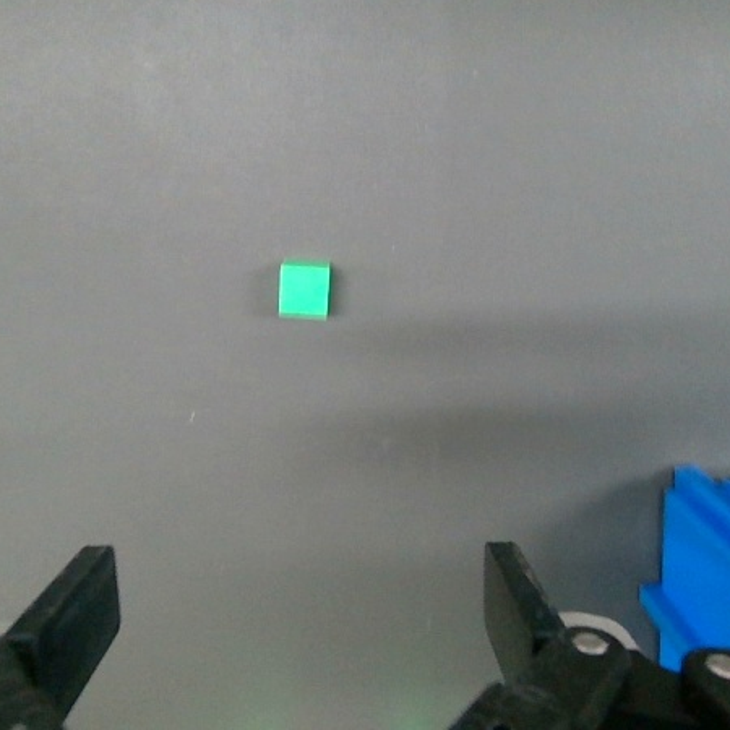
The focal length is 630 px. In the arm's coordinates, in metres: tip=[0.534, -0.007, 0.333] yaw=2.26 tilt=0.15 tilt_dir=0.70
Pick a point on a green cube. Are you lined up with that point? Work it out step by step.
Green cube: at (302, 279)
Going straight down, the gripper lands at: (328, 327)
Error right in the picture ≈ -0.018 m
Error up in the picture ≈ 0.039 m
Picture right, in the arm's axes = (cos(yaw), sin(yaw)) = (cos(2.26), sin(2.26)) = (-0.636, 0.772)
Picture up, in the arm's axes = (-sin(yaw), cos(yaw)) = (-0.772, -0.636)
Move = error right * picture right + error up * picture up = -0.018 * (-0.636, 0.772) + 0.039 * (-0.772, -0.636) = (-0.019, -0.039) m
Target = tip + move = (0.534, -0.007) + (-0.019, -0.039) = (0.515, -0.046) m
Distance to move = sqrt((-0.019)^2 + (-0.039)^2) = 0.043 m
Lined up (within 0.02 m)? 0.043 >= 0.02, so no
